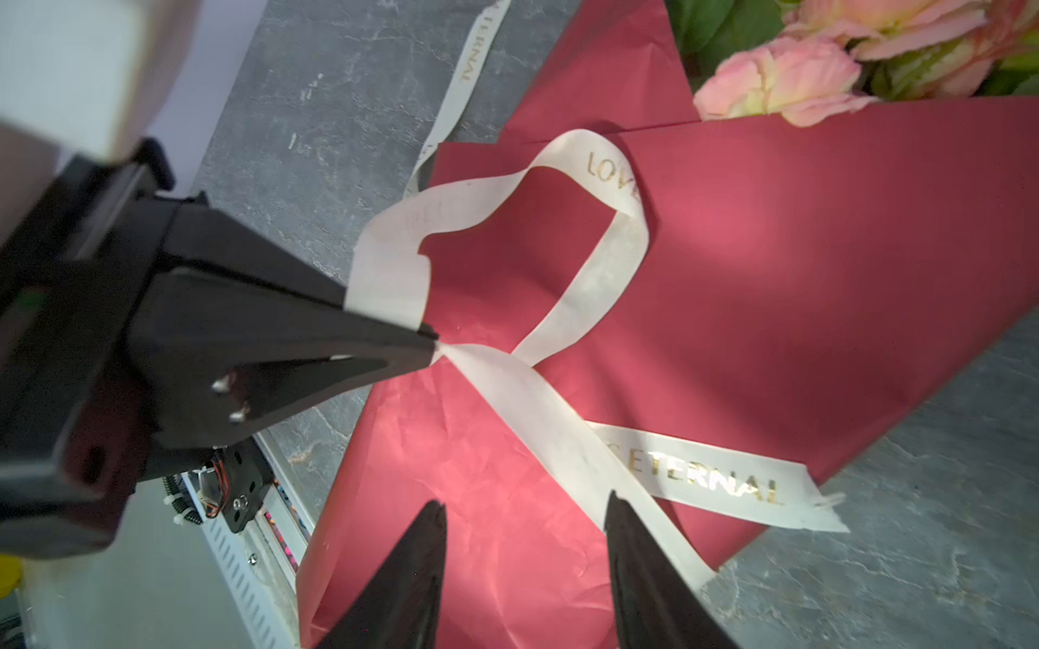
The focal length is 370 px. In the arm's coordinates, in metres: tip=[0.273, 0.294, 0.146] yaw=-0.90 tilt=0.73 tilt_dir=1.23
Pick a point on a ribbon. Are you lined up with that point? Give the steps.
Ribbon: at (596, 269)
Going straight down, the gripper lands at: (588, 459)
Error right in the picture ≈ 0.001 m
Error up in the picture ≈ 0.081 m
Picture right, in the arm's axes = (cos(yaw), sin(yaw)) = (cos(-0.90), sin(-0.90)) = (0.622, -0.783)
Picture up, in the arm's axes = (-sin(yaw), cos(yaw)) = (0.783, 0.622)
Move = error right * picture right + error up * picture up = 0.001 * (0.622, -0.783) + 0.081 * (0.783, 0.622) = (0.064, 0.050) m
Target = tip + move = (0.273, 0.294) + (0.064, 0.050) = (0.337, 0.344) m
Distance to move = sqrt(0.064^2 + 0.050^2) = 0.081 m
Lined up (within 0.02 m)? 0.081 >= 0.02, so no
